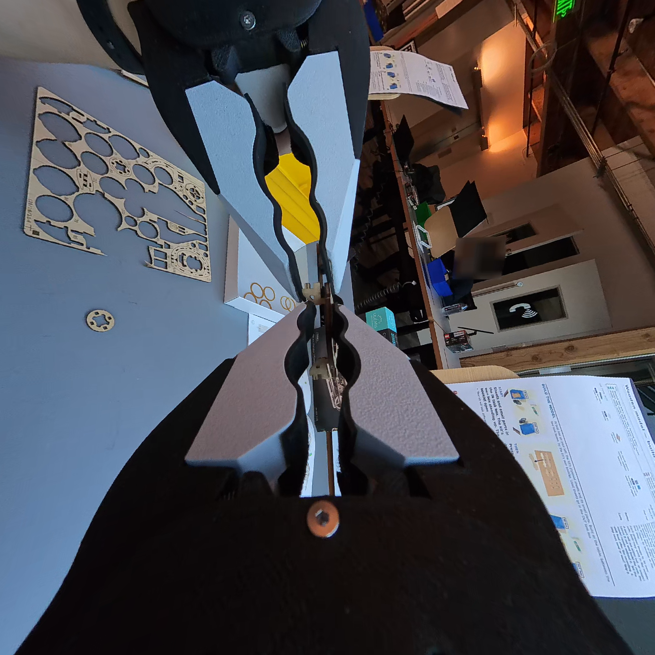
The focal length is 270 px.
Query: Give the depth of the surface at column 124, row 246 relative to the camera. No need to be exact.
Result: about 31 cm
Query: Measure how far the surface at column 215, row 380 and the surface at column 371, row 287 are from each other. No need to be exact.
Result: about 299 cm
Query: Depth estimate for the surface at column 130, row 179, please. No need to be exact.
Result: about 33 cm
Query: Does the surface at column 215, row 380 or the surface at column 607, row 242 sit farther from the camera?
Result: the surface at column 607, row 242
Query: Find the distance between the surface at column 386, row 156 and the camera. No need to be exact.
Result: about 234 cm
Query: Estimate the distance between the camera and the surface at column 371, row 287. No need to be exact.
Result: about 299 cm
